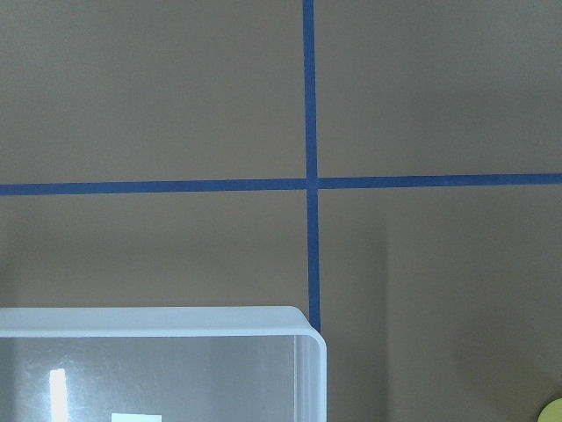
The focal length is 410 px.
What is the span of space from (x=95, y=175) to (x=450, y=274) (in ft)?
1.08

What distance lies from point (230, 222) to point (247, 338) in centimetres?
10.4

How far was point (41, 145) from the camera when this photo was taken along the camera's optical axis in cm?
36.2

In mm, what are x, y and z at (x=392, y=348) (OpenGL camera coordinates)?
(100, -121, -367)

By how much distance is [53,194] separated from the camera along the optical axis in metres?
0.36

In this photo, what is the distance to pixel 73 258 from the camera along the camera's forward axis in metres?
0.36

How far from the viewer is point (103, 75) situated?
0.36 metres

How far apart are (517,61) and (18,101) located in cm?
44.7

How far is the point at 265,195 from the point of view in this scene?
36.5cm

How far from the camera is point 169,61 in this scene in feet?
1.19

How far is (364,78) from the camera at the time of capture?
0.36 metres

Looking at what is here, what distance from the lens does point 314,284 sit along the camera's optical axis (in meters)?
0.37

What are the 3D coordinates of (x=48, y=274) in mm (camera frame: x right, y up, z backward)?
(-207, -55, -363)

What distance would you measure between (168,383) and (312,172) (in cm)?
22.8

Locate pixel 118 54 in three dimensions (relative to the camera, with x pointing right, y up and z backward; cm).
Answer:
(-14.5, 14.0, -36.2)

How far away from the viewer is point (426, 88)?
0.36 m

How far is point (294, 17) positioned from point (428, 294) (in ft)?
0.90

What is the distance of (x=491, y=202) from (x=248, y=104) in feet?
0.77
